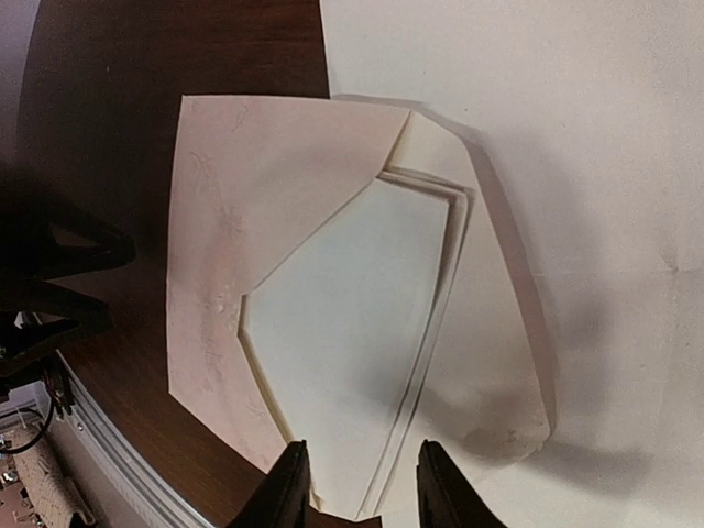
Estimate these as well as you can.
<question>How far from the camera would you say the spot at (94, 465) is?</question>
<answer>0.343 m</answer>
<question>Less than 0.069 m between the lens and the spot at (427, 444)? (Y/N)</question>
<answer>N</answer>
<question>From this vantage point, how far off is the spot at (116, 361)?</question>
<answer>0.226 m</answer>
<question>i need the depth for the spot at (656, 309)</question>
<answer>0.075 m</answer>
